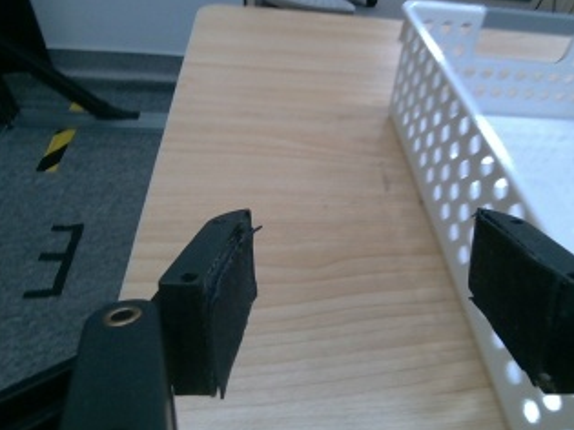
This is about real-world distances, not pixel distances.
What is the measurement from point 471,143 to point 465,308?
0.281ft

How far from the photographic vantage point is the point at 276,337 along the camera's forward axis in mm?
188

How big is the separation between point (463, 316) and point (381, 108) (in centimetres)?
19.3

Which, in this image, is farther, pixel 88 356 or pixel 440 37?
pixel 440 37

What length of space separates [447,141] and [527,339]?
15.2 cm

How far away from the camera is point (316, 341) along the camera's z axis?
7.38 inches

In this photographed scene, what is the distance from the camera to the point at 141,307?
0.225 feet

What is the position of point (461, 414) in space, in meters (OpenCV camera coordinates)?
(0.077, 0.088, 0.166)

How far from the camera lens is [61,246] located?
3.010 ft

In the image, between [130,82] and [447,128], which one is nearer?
[447,128]

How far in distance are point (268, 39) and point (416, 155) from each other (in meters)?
0.225

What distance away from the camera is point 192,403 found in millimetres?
168

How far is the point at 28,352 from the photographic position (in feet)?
2.482

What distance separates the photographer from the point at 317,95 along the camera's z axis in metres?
0.335

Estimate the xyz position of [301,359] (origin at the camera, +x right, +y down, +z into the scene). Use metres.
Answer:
(0.007, 0.066, 0.181)

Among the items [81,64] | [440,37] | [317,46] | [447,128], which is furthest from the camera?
[81,64]

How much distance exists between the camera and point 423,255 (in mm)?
224

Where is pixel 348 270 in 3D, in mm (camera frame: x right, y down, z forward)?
(35, 31, 216)

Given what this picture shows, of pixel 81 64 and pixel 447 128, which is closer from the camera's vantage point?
pixel 447 128

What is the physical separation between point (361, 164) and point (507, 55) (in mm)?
284

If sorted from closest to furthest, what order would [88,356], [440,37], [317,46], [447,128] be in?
[88,356]
[447,128]
[440,37]
[317,46]

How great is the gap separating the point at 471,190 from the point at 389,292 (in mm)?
68

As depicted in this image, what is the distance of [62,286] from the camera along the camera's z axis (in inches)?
33.39
